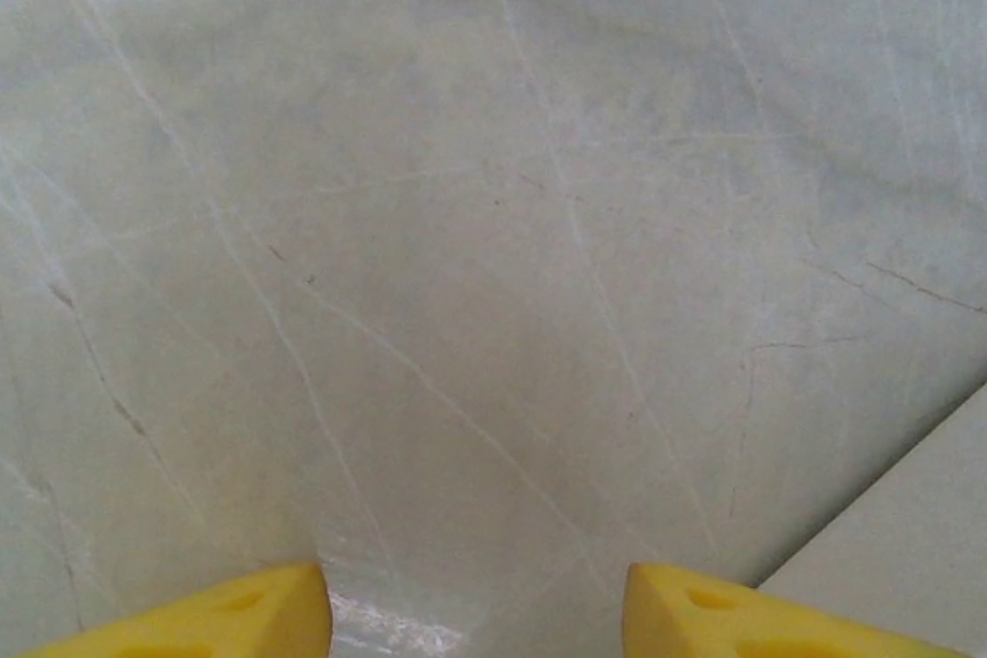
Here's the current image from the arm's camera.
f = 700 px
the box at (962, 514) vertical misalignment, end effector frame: 0.2 inches up.
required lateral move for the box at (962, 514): Right.
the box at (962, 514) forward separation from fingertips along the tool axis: 0.4 inches.
